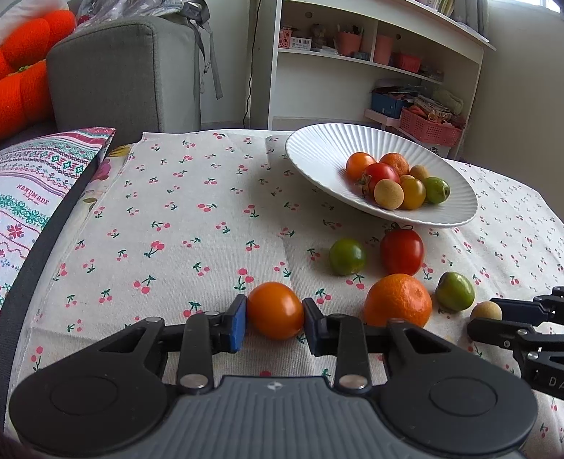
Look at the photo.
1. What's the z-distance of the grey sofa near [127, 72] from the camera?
274 millimetres.
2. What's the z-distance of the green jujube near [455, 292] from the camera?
162 millimetres.
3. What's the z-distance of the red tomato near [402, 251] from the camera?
183 millimetres.
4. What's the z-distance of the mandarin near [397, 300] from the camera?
138 millimetres.
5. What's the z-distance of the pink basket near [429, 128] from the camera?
999 millimetres.
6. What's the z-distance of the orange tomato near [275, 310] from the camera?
131 millimetres.
